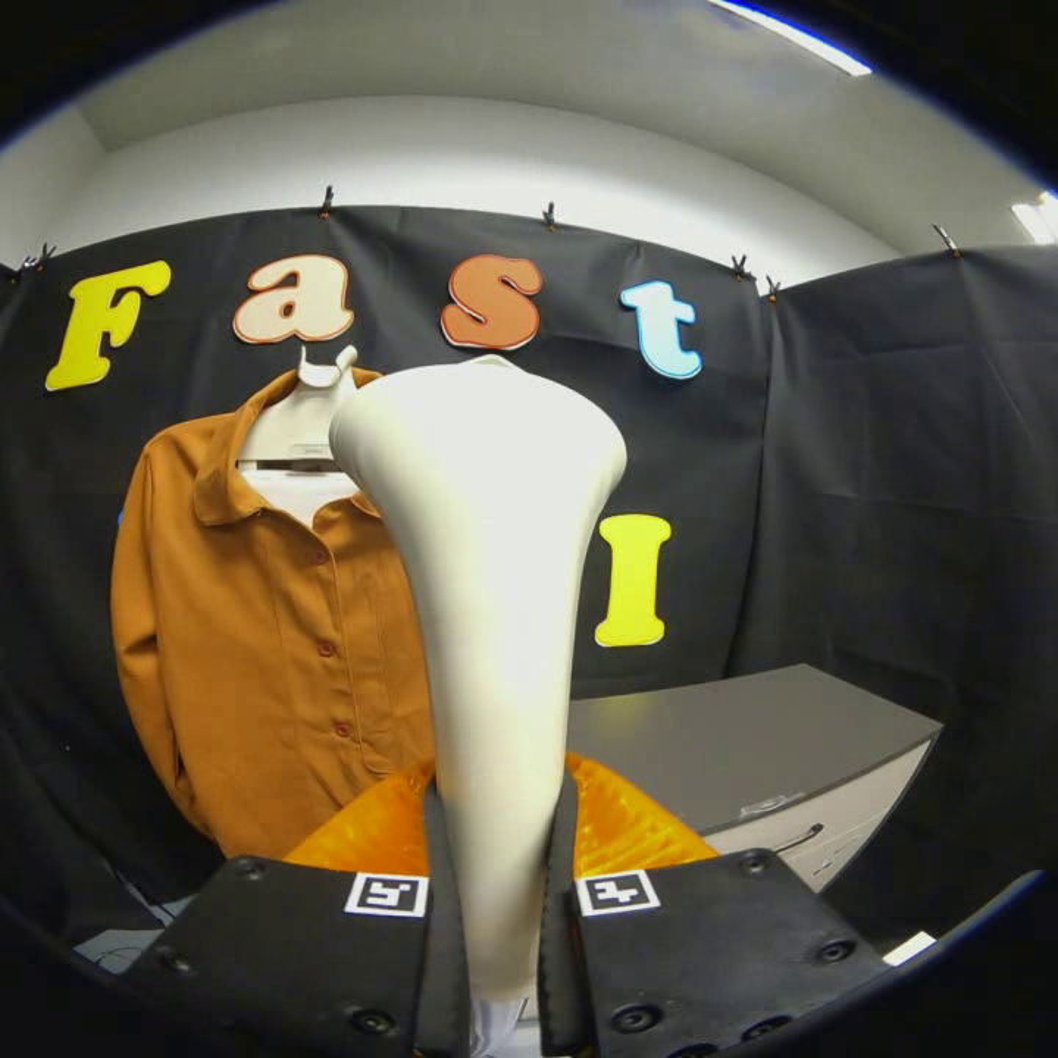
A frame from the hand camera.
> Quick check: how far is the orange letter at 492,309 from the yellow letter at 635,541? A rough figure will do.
62 centimetres.
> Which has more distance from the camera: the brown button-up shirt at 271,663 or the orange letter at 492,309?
The orange letter.
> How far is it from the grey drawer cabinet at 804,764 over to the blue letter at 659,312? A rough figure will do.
102 centimetres.
